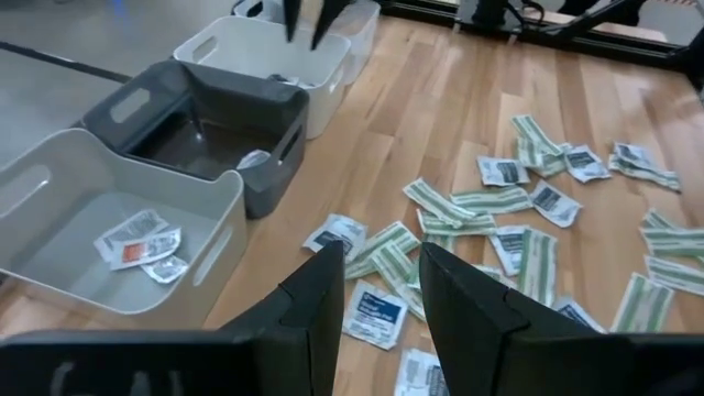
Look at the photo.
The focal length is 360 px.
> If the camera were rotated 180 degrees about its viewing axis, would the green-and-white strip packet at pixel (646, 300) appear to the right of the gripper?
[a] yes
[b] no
b
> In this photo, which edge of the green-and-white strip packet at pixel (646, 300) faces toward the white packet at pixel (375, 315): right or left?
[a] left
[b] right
a
